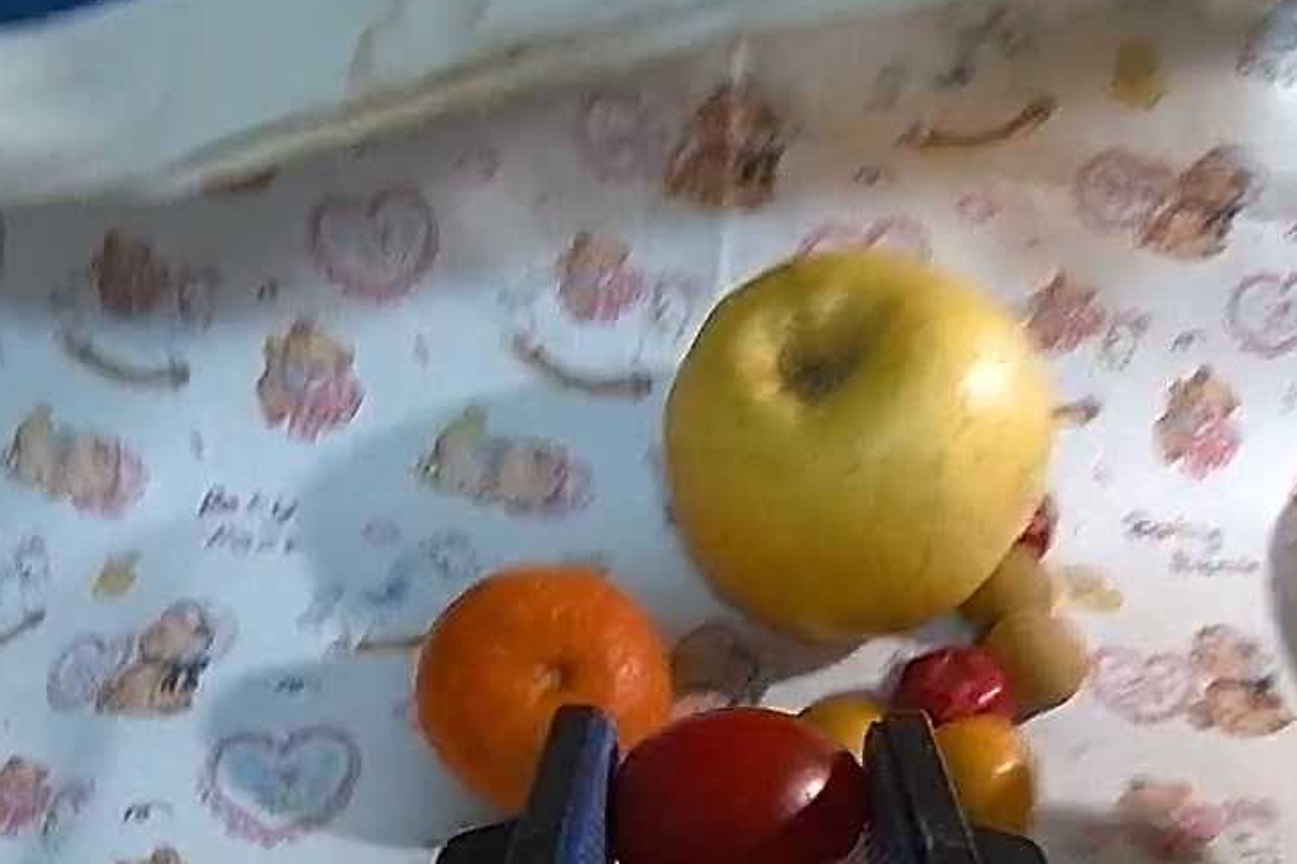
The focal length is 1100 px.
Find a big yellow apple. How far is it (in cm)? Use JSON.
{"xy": [857, 419], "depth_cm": 21.2}
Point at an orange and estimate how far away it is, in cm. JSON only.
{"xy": [530, 646], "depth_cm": 19.9}
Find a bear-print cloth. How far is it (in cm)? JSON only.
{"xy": [72, 532], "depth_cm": 27.7}
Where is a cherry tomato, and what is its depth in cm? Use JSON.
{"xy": [737, 807], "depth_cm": 10.1}
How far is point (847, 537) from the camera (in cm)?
21.5
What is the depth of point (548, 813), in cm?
9.3
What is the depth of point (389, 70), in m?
0.189
